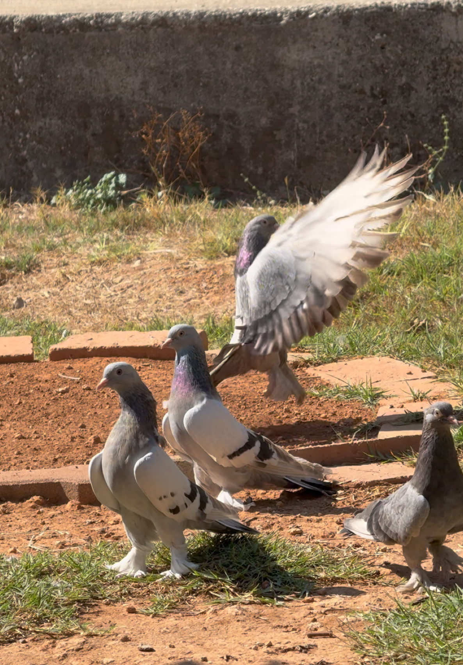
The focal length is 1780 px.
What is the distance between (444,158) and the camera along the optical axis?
53.7ft

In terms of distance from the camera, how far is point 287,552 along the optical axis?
6059 mm

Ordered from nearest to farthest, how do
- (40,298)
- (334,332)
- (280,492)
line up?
1. (280,492)
2. (334,332)
3. (40,298)

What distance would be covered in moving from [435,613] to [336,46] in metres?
11.6

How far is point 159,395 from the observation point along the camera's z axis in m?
9.28

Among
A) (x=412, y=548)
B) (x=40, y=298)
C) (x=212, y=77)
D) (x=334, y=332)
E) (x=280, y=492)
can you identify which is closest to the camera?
(x=412, y=548)

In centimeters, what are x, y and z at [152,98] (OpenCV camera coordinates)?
(-75, -220, 1672)

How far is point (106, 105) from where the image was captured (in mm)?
16922

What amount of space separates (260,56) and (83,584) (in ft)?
36.7

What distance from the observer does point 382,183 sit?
27.2ft

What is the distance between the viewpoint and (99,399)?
956 centimetres

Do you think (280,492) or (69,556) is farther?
(280,492)

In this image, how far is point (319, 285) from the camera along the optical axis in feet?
26.5

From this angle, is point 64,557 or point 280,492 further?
point 280,492

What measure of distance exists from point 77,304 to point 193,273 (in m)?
0.91

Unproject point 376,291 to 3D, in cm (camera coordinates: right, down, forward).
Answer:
(98, -28, 1205)

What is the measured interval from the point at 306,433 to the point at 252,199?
8.42 meters

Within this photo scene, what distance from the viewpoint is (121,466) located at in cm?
579

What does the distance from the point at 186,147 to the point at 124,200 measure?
35.9 inches

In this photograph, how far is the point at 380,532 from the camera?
5625 millimetres

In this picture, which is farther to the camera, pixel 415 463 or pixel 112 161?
pixel 112 161

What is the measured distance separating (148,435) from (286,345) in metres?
2.26

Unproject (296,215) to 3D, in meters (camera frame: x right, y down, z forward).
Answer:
(0.32, -0.58, 8.76)
